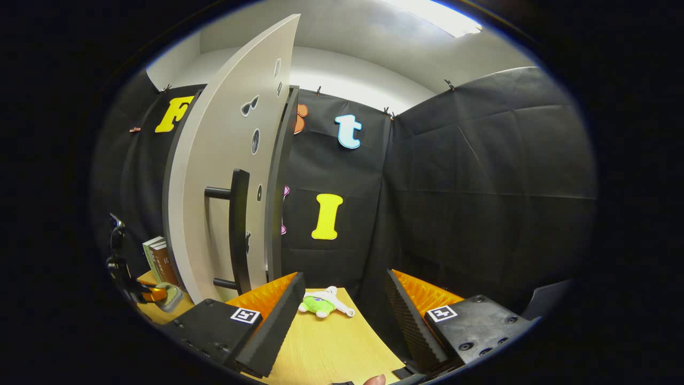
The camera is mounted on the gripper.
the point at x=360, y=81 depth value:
1.13 meters
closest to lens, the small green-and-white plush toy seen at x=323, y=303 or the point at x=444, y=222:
The small green-and-white plush toy seen at x=323, y=303
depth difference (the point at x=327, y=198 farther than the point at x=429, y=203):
0.24 meters
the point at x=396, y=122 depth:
1.12 meters
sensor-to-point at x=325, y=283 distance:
1.01 meters
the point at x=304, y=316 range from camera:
0.53 meters
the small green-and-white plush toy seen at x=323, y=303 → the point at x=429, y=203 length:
0.70 meters
